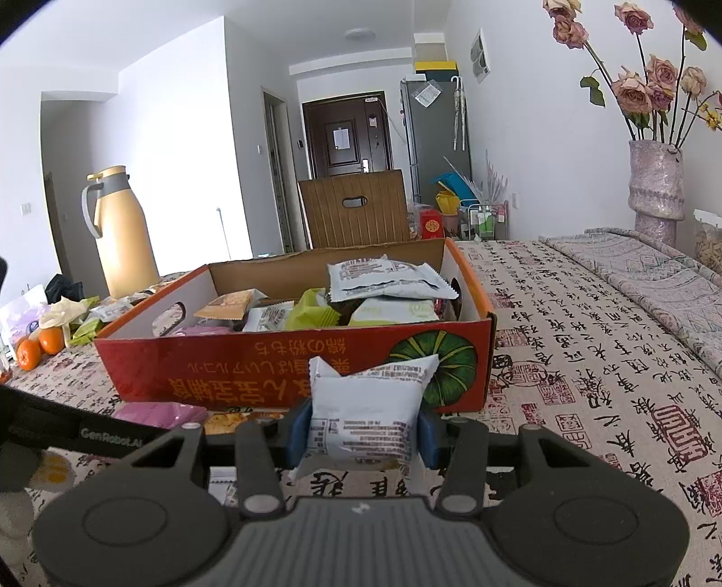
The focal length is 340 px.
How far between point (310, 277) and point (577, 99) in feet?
3.673

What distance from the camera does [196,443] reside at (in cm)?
7.6

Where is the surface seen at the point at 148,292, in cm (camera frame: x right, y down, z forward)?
(-45.4, -7.2, 61.0)

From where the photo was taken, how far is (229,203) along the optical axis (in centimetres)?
260.2

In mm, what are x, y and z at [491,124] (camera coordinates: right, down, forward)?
(871, -1354, 1844)

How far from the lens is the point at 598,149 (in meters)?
0.747

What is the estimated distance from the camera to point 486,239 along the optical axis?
1.882m

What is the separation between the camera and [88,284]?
3.097 meters

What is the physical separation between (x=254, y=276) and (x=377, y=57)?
14.819 feet

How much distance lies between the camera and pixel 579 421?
0.600ft

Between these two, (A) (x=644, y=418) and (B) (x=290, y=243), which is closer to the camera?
(A) (x=644, y=418)

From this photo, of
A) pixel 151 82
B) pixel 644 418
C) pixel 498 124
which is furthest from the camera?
pixel 151 82

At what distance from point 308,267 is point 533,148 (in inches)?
57.01

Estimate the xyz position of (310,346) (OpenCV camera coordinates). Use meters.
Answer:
(-0.031, 0.012, 0.200)

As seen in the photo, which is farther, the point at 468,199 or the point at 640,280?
the point at 468,199

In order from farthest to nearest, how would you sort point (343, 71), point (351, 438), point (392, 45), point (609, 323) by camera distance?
point (343, 71), point (392, 45), point (609, 323), point (351, 438)

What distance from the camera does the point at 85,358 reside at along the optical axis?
363 mm

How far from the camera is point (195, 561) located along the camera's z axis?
0.124ft

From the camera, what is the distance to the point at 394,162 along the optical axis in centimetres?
428.6

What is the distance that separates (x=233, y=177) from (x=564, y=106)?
250.0 centimetres

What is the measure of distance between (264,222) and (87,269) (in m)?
2.377

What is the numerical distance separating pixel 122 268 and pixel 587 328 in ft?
2.765

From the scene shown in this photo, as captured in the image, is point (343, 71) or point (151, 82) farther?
point (343, 71)
